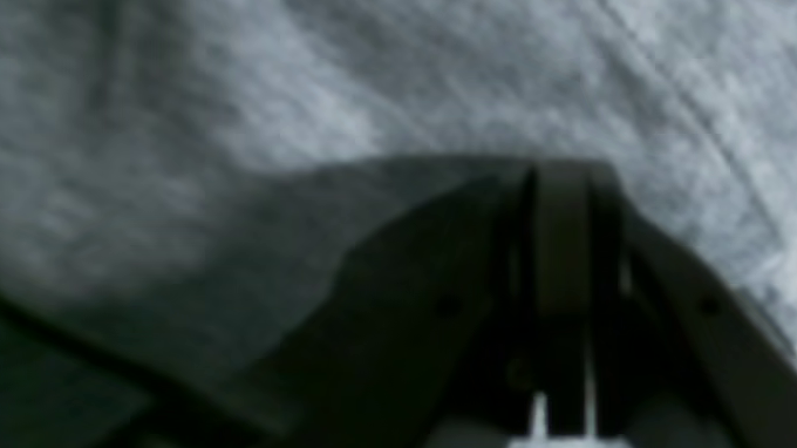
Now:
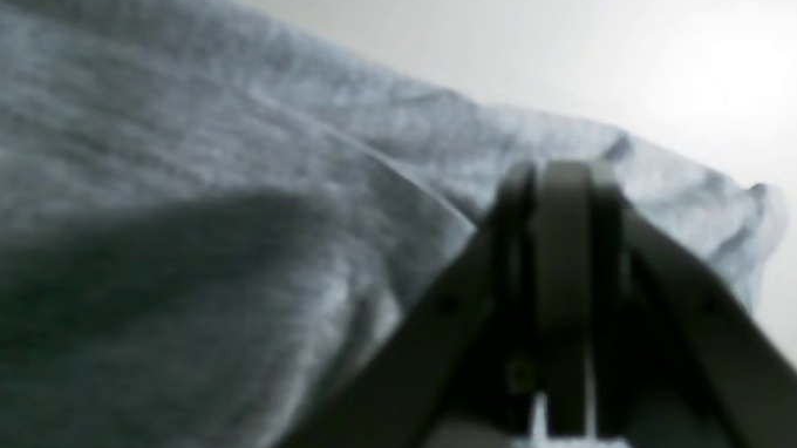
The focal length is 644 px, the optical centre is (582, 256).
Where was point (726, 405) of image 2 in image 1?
on the gripper
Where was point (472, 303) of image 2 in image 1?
on the gripper
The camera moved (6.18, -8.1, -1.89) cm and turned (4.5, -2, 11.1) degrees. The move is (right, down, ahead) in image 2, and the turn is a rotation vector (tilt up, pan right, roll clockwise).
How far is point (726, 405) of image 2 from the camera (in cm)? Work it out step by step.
Same point in image 1: it moves with the camera, so can't triangulate
Depth ≈ 6.8 cm
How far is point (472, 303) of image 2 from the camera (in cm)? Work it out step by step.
Same point in image 1: it moves with the camera, so can't triangulate
Depth ≈ 8.6 cm
